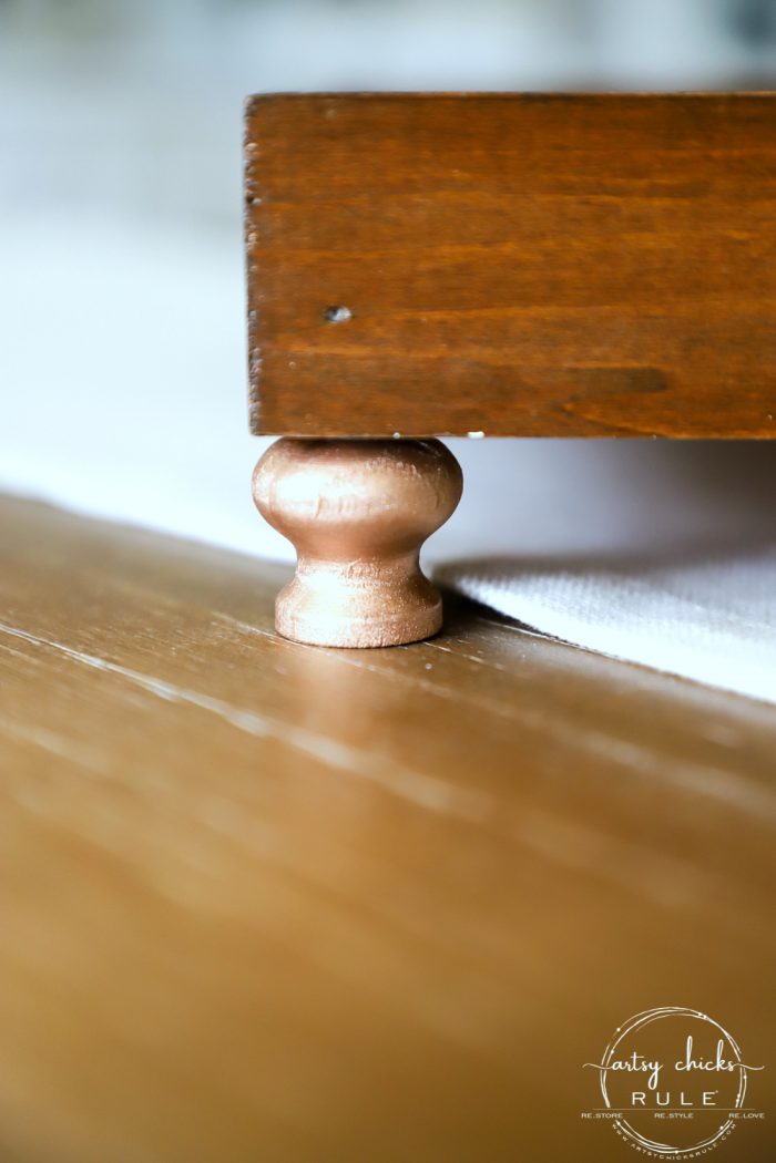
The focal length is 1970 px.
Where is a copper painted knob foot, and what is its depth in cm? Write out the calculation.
Pixel: (356, 535)
Opposite edges: (356, 440), (358, 645)
Apparent size = √((358 - 356)² + (645 - 440)²) = 205 px
True size ≈ 3.1 cm
Distance = focal length × true size / apparent size = 1970 × 3.1 / 205 = 29.8 cm
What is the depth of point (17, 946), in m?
0.215
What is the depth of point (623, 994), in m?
0.208
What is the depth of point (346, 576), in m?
0.301
